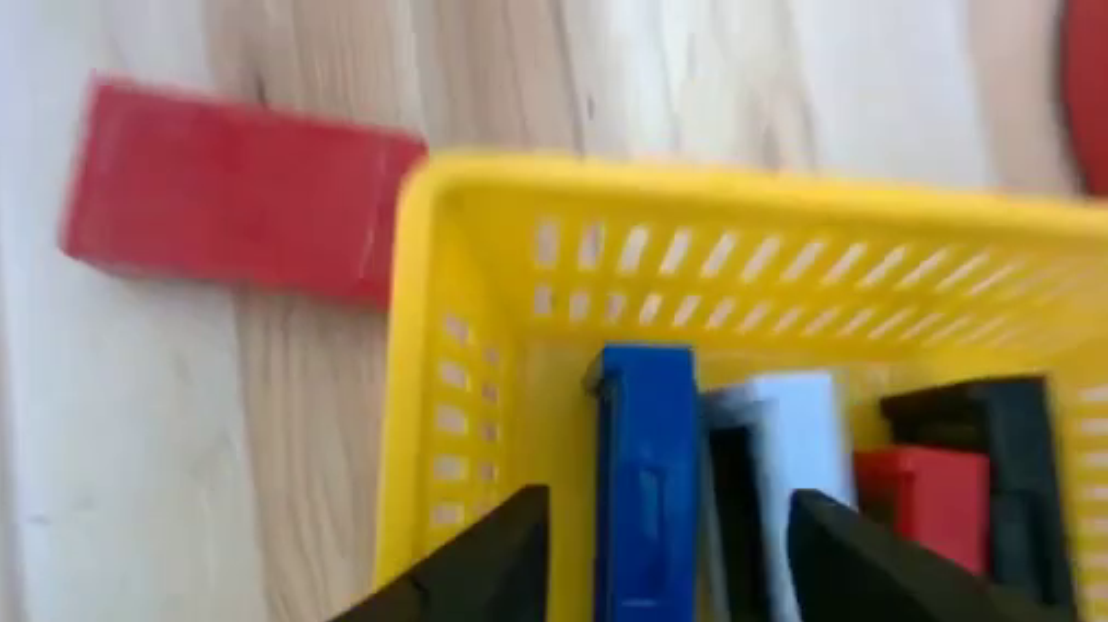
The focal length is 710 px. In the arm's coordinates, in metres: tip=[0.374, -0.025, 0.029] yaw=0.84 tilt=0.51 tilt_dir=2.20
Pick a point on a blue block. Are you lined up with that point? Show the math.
Blue block: at (640, 379)
Spot straight below the gripper: (674, 518)
Error right in the picture ≈ -0.006 m
Error up in the picture ≈ 0.022 m
Picture right, in the arm's axes = (cos(yaw), sin(yaw)) = (cos(0.84), sin(0.84)) = (0.667, 0.745)
Picture up, in the arm's axes = (-sin(yaw), cos(yaw)) = (-0.745, 0.667)
Move = error right × picture right + error up × picture up = -0.006 × (0.667, 0.745) + 0.022 × (-0.745, 0.667) = (-0.020, 0.010) m
Target = tip + move = (0.374, -0.025) + (-0.020, 0.010) = (0.354, -0.015) m
Distance to move = √((-0.020)² + 0.010²) = 0.022 m
Lined up (within 0.02 m)? 0.022 ≥ 0.02, so no
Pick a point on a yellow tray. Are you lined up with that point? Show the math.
Yellow tray: at (907, 285)
Spot straight below the gripper: (674, 518)
Error right in the picture ≈ 0.042 m
Error up in the picture ≈ 0.040 m
Picture right, in the arm's axes = (cos(yaw), sin(yaw)) = (cos(0.84), sin(0.84)) = (0.667, 0.745)
Picture up, in the arm's axes = (-sin(yaw), cos(yaw)) = (-0.745, 0.667)
Move = error right × picture right + error up × picture up = 0.042 × (0.667, 0.745) + 0.040 × (-0.745, 0.667) = (-0.002, 0.058) m
Target = tip + move = (0.374, -0.025) + (-0.002, 0.058) = (0.372, 0.033) m
Distance to move = √((-0.002)² + 0.058²) = 0.058 m
Lined up (within 0.02 m)? 0.058 ≥ 0.02, so no
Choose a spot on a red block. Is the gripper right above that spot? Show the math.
Red block: at (233, 193)
Spot straight below the gripper: (674, 518)
Error right in the picture ≈ -0.079 m
Error up in the picture ≈ 0.060 m
Picture right, in the arm's axes = (cos(yaw), sin(yaw)) = (cos(0.84), sin(0.84)) = (0.667, 0.745)
Picture up, in the arm's axes = (-sin(yaw), cos(yaw)) = (-0.745, 0.667)
Move = error right × picture right + error up × picture up = -0.079 × (0.667, 0.745) + 0.060 × (-0.745, 0.667) = (-0.097, -0.019) m
Target = tip + move = (0.374, -0.025) + (-0.097, -0.019) = (0.277, -0.044) m
Distance to move = √((-0.097)² + (-0.019)²) = 0.099 m
Lined up (within 0.02 m)? 0.099 ≥ 0.02, so no
